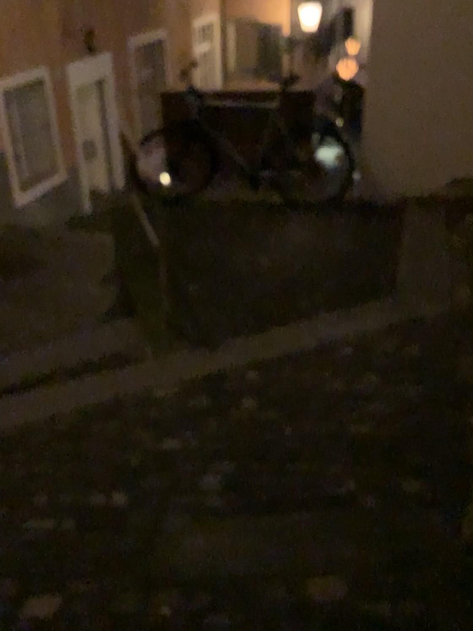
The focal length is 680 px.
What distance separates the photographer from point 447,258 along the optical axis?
4.40m

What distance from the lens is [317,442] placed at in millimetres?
2722

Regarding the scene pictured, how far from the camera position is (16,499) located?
2.44 meters

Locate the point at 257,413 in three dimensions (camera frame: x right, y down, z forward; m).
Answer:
(0.09, 0.42, 2.95)

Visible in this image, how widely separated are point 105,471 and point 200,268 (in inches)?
90.7

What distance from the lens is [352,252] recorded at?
15.7ft

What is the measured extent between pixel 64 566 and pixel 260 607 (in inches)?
24.7

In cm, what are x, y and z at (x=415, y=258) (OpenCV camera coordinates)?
(118, -37, 444)

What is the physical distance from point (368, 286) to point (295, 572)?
8.18ft

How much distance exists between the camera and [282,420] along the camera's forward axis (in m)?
2.89

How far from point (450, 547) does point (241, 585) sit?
2.04 ft

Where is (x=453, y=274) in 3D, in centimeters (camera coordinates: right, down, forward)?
(134, -25, 417)

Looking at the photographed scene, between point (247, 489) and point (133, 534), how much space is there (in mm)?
435

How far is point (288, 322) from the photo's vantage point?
12.6ft

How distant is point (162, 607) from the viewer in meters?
1.85

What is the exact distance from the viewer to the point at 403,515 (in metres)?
2.19

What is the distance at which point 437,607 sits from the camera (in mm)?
1765
